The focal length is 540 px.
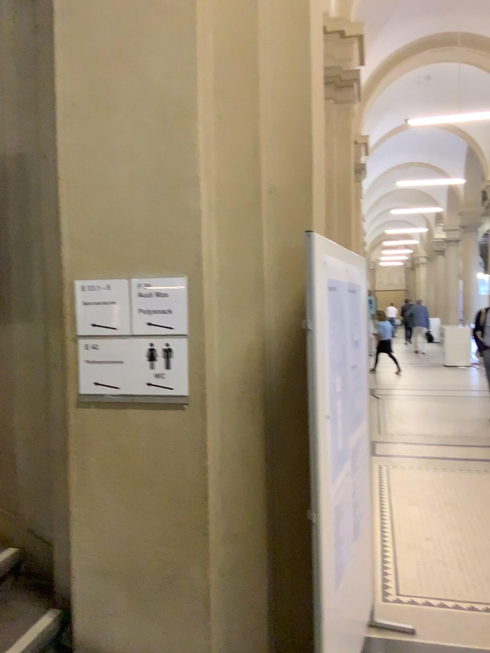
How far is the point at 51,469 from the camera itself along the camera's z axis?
2.41 meters

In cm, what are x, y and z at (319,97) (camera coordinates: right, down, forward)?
(30, -92, 220)

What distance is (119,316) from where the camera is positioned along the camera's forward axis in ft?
6.46

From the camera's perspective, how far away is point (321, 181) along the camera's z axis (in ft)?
7.48

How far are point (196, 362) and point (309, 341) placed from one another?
44cm

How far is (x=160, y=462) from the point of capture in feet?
6.45

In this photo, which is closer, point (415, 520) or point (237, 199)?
point (237, 199)

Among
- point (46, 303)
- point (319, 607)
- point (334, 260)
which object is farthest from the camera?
point (46, 303)

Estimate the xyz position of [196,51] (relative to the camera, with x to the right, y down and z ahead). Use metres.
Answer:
(-0.17, -0.95, 1.88)

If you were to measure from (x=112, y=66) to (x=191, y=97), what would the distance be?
12.8 inches

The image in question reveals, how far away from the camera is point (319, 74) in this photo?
2213mm

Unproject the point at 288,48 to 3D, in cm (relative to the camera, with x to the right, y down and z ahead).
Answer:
(17, -109, 214)

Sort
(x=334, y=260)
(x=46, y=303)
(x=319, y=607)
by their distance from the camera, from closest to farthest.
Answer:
(x=319, y=607), (x=334, y=260), (x=46, y=303)

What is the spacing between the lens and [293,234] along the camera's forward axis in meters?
2.16

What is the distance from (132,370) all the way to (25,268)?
0.85 m

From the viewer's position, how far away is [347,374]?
7.30ft

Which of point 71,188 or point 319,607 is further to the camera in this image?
point 71,188

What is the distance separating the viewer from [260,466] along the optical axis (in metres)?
2.10

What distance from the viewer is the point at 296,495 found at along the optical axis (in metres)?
2.21

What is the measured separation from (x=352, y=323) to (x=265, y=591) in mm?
1140

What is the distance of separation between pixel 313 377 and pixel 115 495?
2.94ft

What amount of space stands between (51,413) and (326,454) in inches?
49.7

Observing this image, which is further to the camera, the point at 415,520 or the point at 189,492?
the point at 415,520
